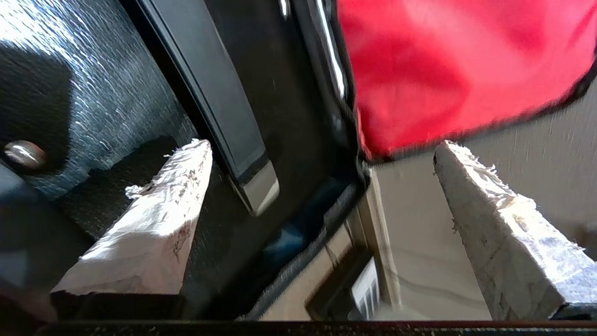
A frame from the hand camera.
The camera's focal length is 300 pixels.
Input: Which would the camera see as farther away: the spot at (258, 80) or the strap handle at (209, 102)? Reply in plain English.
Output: From the camera's viewpoint, the farther of the spot at (258, 80) and the strap handle at (209, 102) is the spot at (258, 80).
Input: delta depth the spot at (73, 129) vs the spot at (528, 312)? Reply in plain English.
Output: Depth-wise, the spot at (73, 129) exceeds the spot at (528, 312) by 6.8cm.
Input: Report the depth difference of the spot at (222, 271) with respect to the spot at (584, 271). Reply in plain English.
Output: From the camera, the spot at (222, 271) is more distant than the spot at (584, 271) by 14.7cm.
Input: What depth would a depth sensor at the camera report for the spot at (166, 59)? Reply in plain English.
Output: The spot at (166, 59) sits 15.5cm from the camera.
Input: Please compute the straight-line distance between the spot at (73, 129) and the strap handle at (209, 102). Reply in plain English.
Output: The spot at (73, 129) and the strap handle at (209, 102) sit about 6.6cm from each other.
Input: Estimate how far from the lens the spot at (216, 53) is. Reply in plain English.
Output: Along the camera's viewing axis, the spot at (216, 53) is 17.2cm out.
